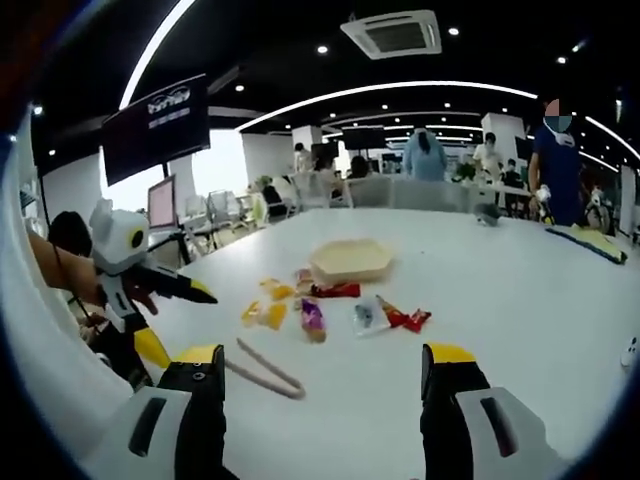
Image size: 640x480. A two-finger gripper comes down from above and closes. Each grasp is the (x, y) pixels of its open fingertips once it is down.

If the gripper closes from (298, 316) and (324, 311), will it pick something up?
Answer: Yes

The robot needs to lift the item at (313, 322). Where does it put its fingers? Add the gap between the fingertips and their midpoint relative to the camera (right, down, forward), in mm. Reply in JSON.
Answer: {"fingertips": [[297, 323], [328, 319]], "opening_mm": 53, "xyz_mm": [-18, 120, 331]}

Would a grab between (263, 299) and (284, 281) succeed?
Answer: Yes

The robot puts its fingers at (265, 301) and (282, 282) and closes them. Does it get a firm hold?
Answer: Yes

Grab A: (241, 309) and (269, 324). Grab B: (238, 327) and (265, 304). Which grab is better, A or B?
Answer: B

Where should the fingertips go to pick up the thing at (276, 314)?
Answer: [[251, 328], [263, 302]]

